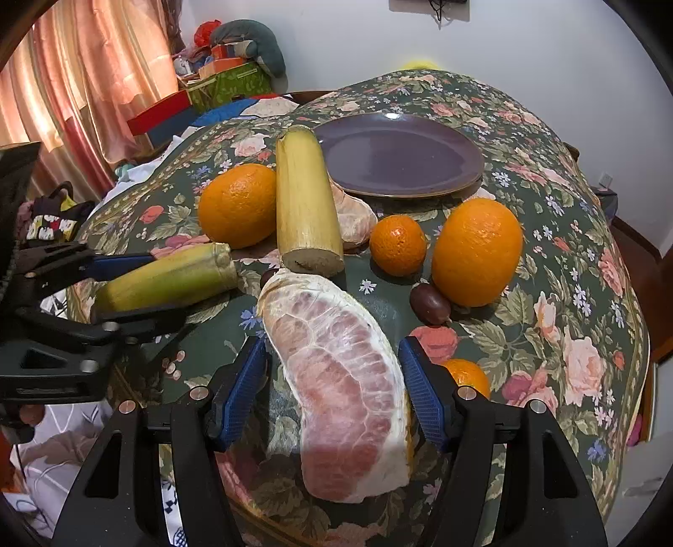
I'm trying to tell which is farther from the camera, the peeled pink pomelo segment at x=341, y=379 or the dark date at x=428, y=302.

The dark date.

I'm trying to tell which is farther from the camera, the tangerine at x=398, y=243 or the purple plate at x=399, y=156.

The purple plate.

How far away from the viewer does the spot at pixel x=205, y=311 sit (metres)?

About 0.148 m.

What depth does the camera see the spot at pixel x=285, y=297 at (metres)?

About 0.125 m.

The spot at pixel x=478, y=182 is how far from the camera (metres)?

About 0.208 m.

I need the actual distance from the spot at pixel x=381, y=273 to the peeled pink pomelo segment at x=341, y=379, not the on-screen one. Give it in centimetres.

About 7.8 cm.

